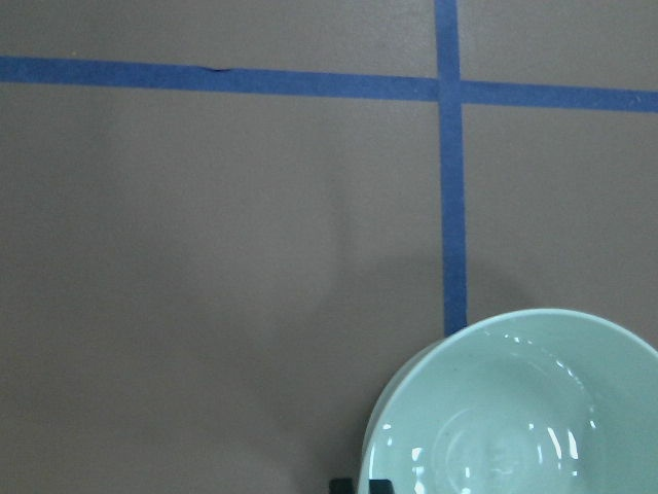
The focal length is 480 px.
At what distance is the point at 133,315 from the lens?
0.177 metres

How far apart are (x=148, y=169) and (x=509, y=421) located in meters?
0.174

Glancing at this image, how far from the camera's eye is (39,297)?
17.3 cm

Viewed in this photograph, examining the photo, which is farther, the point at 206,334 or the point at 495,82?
the point at 495,82

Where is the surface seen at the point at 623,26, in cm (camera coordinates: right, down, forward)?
(13.1, -9.9, 21.1)

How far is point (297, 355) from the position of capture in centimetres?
18.3

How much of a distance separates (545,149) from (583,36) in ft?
0.180

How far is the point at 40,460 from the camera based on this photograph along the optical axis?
6.68 inches

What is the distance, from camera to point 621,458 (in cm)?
18.7

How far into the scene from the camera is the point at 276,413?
0.592 feet

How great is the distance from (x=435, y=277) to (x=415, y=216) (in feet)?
0.084

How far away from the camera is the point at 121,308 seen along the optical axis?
0.580ft

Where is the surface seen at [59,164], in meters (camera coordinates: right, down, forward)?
(-0.101, -0.032, 0.178)

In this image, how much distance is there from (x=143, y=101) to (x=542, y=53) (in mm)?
167

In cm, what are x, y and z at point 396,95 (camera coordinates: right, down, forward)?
(2.8, -6.3, 19.6)

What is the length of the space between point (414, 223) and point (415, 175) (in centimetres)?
2.0

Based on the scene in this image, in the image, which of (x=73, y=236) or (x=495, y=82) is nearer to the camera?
(x=73, y=236)

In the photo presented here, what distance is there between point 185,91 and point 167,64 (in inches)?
0.49

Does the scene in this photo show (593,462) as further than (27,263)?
Yes

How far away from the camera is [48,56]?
0.590 feet

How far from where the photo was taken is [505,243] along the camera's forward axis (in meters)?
0.197
